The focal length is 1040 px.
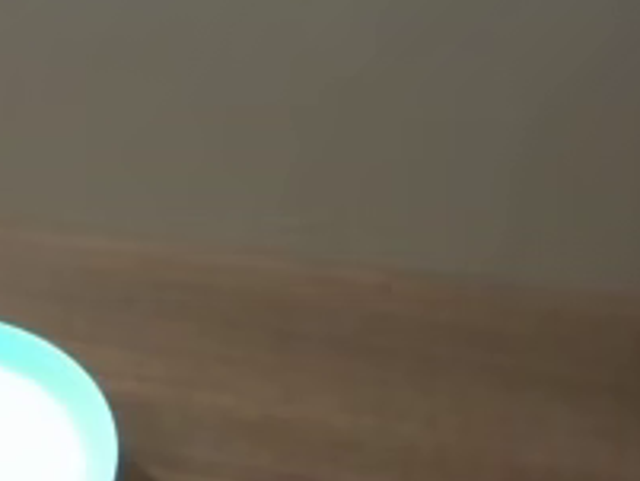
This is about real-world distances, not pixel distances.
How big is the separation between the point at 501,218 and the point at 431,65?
0.319 feet

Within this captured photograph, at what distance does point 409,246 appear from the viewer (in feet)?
2.081

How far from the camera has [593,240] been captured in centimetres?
62.5

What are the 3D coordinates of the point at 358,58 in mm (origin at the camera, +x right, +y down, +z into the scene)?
(18, -100, 593)

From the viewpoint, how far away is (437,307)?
1.947ft

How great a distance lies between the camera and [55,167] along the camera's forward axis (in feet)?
2.066

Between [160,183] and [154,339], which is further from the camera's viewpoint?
[160,183]

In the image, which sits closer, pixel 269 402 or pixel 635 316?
pixel 269 402

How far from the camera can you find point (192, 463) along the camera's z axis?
433 mm

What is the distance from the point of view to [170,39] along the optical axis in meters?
0.594

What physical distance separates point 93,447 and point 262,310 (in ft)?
0.662

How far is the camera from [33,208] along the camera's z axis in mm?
641

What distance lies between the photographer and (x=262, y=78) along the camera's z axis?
601 millimetres

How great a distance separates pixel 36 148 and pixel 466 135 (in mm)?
253

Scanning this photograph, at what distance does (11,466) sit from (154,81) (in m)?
0.284

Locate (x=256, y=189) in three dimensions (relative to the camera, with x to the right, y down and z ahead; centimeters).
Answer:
(-4.0, -3.0, 62.7)

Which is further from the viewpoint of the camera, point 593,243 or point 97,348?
point 593,243

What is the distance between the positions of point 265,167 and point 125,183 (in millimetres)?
87

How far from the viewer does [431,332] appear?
56.8 centimetres

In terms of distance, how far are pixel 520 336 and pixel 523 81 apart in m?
0.136

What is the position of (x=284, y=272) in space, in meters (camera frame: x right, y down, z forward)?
(-0.022, 0.019, 0.617)
